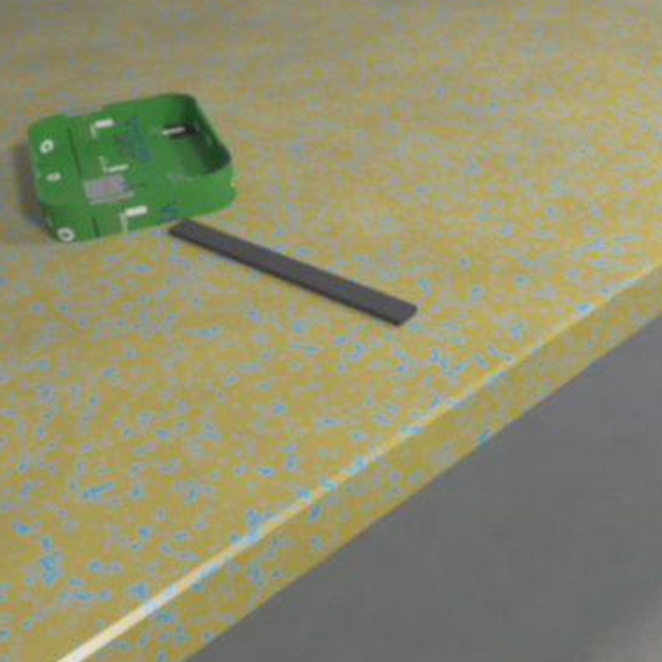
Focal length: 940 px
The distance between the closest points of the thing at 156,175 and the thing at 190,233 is 0.2 inches.
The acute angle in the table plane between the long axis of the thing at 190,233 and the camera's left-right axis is 39 deg.
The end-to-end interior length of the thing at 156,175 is 4.4 inches.
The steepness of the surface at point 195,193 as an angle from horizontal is 90 deg.
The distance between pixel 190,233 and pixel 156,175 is 2.7 inches.
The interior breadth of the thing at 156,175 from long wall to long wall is 3.4 inches.
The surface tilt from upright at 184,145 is 90 deg.
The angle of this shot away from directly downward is 54 deg.
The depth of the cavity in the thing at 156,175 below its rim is 0.7 inches.
